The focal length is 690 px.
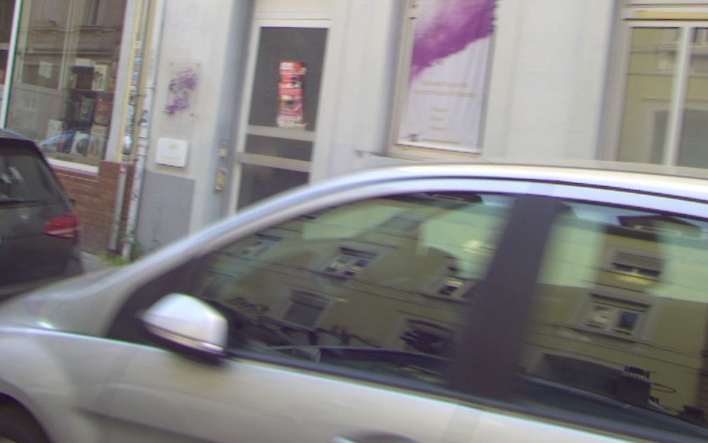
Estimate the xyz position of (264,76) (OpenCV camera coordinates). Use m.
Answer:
(-0.95, -1.47, 7.15)

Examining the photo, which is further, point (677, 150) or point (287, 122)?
point (287, 122)

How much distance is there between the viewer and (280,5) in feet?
22.6

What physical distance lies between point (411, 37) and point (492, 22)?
0.74 meters

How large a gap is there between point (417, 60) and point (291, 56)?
1.43 m

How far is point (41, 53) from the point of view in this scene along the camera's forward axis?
27.2m

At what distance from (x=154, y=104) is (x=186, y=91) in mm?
452

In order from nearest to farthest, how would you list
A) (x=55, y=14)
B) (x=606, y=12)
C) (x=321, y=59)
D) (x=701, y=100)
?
(x=606, y=12)
(x=701, y=100)
(x=321, y=59)
(x=55, y=14)

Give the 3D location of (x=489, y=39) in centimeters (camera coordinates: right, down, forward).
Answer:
(114, -147, 575)

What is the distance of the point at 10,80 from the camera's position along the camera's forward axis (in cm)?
875

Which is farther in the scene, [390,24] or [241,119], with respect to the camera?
[241,119]

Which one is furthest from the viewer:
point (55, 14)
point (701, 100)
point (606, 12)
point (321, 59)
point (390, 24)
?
point (55, 14)

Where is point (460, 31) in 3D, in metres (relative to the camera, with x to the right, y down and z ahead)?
(0.91, -1.57, 5.85)

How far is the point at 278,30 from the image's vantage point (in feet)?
22.7

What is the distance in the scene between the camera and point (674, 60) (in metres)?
5.49

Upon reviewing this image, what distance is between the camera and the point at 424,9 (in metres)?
6.03

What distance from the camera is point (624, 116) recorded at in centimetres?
523

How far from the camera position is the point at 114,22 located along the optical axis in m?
15.0

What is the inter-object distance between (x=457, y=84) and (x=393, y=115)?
0.63 metres

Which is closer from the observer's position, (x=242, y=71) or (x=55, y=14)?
(x=242, y=71)

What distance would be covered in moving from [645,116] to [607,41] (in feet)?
2.53

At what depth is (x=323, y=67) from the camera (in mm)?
6663

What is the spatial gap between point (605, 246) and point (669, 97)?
14.7ft
